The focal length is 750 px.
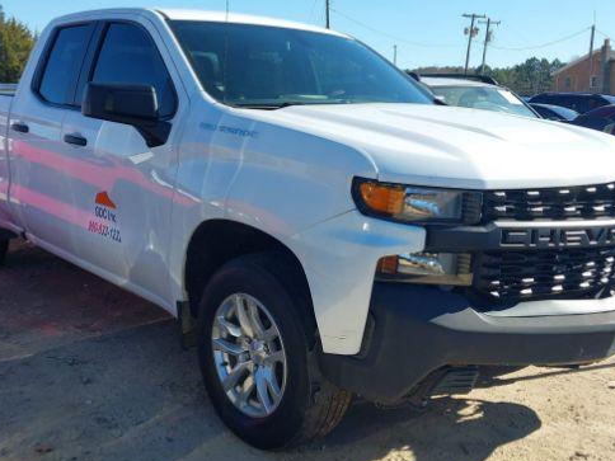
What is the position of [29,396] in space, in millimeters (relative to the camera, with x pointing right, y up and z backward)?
(-1447, -867, -3880)

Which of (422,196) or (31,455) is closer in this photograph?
(422,196)

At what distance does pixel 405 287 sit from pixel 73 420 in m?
1.89

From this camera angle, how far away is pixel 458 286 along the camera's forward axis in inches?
108

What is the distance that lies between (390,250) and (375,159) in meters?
0.35

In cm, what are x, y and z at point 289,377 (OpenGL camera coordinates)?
(-7, -60, -303)

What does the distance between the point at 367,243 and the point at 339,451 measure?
119 centimetres

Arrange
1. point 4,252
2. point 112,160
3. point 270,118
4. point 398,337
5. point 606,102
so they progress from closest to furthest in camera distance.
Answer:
point 398,337 → point 270,118 → point 112,160 → point 4,252 → point 606,102

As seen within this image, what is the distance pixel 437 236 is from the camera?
2648mm

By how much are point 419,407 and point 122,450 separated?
1.34 m

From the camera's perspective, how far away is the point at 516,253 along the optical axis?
2.76 metres

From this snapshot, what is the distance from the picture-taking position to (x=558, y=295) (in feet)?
9.54

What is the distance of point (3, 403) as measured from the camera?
3798mm

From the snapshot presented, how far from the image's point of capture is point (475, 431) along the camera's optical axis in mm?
3612

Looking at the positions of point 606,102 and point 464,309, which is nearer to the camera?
point 464,309

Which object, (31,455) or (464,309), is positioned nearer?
(464,309)

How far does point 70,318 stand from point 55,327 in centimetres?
20

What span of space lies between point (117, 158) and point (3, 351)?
149 centimetres

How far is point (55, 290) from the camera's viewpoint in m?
5.83

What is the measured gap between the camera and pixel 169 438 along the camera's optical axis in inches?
136

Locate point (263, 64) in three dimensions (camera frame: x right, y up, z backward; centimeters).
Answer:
(-24, 90, -403)

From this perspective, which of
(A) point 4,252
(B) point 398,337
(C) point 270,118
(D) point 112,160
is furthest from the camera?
(A) point 4,252

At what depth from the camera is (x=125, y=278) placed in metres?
4.16
